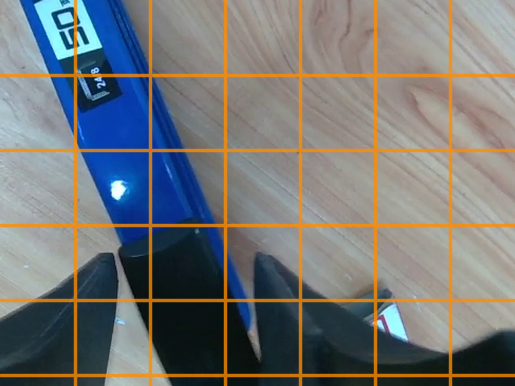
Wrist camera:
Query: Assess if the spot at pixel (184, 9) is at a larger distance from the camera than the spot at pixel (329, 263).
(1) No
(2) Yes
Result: 1
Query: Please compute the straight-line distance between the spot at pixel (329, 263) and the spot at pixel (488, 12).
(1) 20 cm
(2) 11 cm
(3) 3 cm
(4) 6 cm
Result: 2
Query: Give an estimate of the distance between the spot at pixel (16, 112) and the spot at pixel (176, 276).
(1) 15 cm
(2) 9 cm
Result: 2
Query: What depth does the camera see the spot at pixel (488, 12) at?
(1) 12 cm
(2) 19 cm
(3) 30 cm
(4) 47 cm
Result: 2
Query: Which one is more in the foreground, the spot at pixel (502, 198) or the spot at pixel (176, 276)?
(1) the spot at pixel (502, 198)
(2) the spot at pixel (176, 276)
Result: 2
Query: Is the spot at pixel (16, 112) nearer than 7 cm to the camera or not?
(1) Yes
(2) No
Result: 2
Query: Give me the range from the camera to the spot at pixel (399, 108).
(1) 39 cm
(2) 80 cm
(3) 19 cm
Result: 3
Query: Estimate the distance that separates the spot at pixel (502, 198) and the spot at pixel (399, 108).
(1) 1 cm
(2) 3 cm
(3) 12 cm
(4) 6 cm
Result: 4
